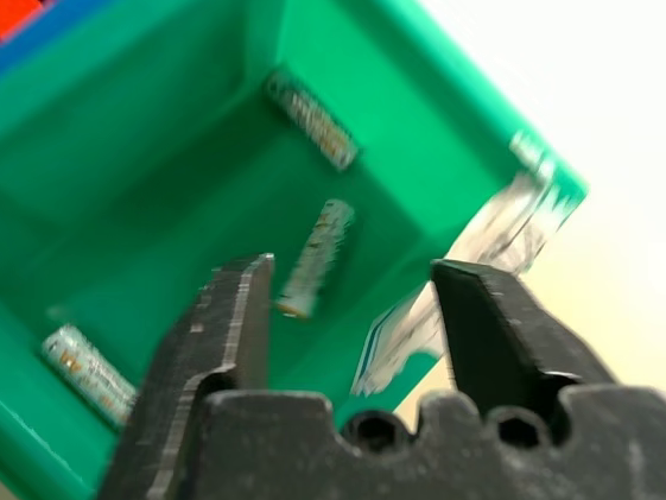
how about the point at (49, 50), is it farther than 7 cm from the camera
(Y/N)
Y
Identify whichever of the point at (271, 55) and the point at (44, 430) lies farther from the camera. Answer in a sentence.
Comparing the point at (271, 55) with the point at (44, 430), the object at greater depth is the point at (271, 55).
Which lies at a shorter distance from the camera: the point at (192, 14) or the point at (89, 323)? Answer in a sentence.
Between the point at (89, 323) and the point at (192, 14), the nearer to the camera turns out to be the point at (192, 14).
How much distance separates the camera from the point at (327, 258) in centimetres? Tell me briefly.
The depth at the point at (327, 258) is 21.0 cm.
